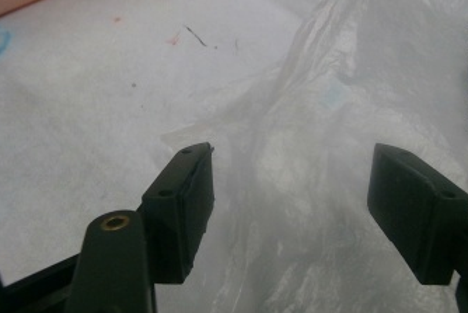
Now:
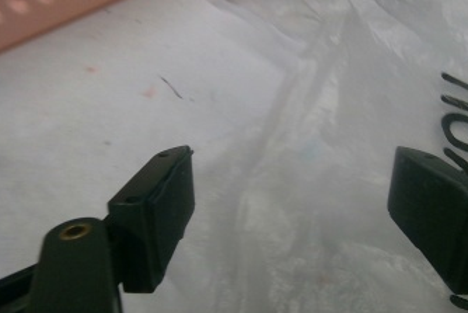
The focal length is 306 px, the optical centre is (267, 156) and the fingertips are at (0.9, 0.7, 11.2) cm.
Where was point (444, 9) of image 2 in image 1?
out of view
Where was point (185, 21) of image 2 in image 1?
out of view
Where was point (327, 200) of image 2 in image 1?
[343, 136]
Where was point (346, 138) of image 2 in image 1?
[364, 78]
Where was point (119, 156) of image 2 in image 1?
[145, 97]
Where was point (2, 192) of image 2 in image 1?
[37, 127]
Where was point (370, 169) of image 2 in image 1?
[386, 107]
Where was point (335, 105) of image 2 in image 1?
[353, 48]
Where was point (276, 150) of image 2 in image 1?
[293, 90]
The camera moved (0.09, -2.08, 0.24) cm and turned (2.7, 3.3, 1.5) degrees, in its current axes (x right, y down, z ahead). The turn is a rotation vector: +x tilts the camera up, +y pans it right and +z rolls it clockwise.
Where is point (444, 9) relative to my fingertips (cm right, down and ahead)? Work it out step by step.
In image 1: out of view, so can't triangulate
Depth by eye ~ 21.6 cm
Right of the camera ~ 12.7 cm
Down from the camera ~ -10.5 cm
From the fingertips = (right, down, depth) - fingertips = (12.7, -10.5, 21.6) - (0.9, 0.7, 11.2) = (11.8, -11.2, 10.4) cm
Between the fingers? no
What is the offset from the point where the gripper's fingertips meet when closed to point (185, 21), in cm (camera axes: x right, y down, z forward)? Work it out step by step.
In image 1: out of view, so can't triangulate
Depth by eye ~ 20.7 cm
Right of the camera = (x - centre x) * depth / focal length = (185 - 267) * 20.7 / 306 = -5.5 cm
Down from the camera = (y - centre y) * depth / focal length = (21 - 156) * 20.7 / 306 = -9.1 cm
From the fingertips = (right, down, depth) - fingertips = (-5.5, -9.1, 20.7) - (0.9, 0.7, 11.2) = (-6.4, -9.8, 9.5) cm
Between the fingers? no
